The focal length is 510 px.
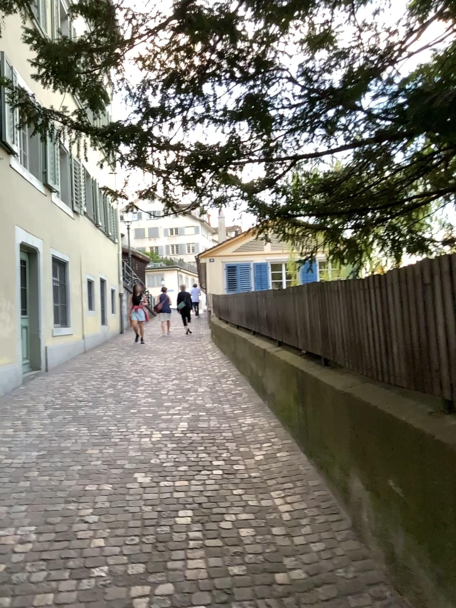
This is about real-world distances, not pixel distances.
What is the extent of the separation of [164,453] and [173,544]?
4.90 feet

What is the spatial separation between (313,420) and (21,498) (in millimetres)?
2093

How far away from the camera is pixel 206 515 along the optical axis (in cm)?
317

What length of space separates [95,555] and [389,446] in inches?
64.7

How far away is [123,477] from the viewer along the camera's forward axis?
3.78 metres

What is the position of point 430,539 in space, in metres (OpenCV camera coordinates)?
(0.77, 0.91, 1.91)

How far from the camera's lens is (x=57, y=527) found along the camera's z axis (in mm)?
2992

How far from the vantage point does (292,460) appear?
400cm

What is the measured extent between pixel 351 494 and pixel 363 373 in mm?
693

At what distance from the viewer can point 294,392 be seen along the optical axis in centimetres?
433

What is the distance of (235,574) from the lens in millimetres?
2506

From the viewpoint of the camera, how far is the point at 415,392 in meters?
2.34

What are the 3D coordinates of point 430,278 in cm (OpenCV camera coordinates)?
(87, -8, 216)

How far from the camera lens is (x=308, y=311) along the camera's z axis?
13.8 ft

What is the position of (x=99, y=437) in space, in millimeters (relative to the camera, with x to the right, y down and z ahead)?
(-1188, 1304, 4723)

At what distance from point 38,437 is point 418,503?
3715 mm

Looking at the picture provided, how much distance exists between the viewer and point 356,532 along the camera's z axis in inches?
109
